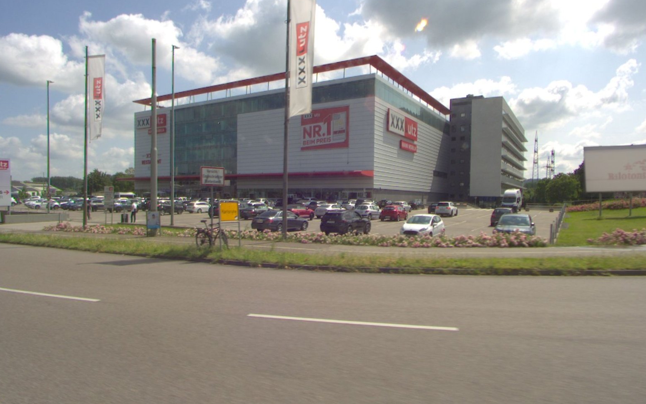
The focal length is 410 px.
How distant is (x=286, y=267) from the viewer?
10.8 m

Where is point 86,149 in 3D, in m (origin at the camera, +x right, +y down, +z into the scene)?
(-15.00, -3.22, 25.63)

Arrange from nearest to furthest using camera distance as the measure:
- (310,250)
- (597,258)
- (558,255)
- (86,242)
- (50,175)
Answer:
(597,258) < (558,255) < (310,250) < (86,242) < (50,175)

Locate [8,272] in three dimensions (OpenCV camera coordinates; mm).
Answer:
(-7542, 1635, 9610)

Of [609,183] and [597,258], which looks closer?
[597,258]

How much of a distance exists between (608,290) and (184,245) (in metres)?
12.5

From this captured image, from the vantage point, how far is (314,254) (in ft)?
40.0

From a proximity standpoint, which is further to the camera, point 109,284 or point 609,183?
point 609,183

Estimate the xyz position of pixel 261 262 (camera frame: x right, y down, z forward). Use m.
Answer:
(-1.77, 1.66, 11.62)

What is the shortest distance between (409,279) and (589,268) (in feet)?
13.4

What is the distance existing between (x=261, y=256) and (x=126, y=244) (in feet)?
23.1

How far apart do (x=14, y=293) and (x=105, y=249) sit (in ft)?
28.5

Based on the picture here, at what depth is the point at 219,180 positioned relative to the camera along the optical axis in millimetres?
13977

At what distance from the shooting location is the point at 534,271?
9352 millimetres

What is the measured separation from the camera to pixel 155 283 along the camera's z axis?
8.36 meters

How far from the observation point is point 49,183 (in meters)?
41.3

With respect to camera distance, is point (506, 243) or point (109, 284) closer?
point (109, 284)

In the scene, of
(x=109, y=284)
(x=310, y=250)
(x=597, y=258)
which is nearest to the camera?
(x=109, y=284)

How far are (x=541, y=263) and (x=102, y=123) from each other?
25317 mm

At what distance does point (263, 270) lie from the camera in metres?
10.3

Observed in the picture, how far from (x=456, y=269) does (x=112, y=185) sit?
30870 mm

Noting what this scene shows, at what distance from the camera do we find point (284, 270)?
10526mm

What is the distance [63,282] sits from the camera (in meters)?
8.31
